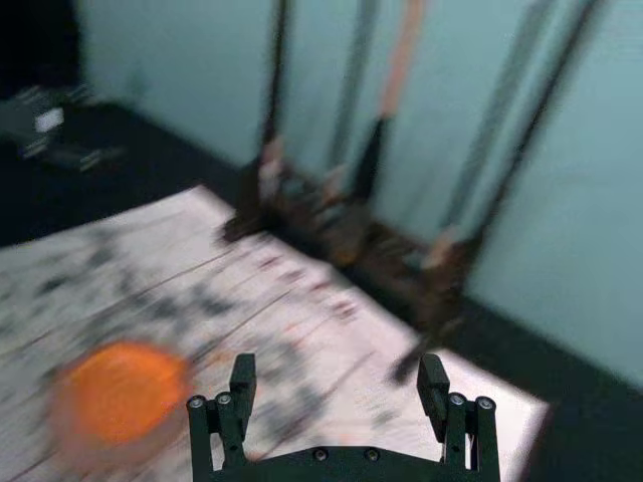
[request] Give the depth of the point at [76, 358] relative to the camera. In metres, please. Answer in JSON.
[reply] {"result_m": 0.297}
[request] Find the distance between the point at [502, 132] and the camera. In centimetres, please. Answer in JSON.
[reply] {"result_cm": 38.7}
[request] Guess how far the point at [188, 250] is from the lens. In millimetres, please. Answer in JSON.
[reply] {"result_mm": 446}
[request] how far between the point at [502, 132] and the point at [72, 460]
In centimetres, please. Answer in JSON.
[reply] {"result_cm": 43.9}
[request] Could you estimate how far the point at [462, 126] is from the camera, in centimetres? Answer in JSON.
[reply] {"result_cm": 40.9}
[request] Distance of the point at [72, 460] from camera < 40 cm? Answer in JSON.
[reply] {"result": true}
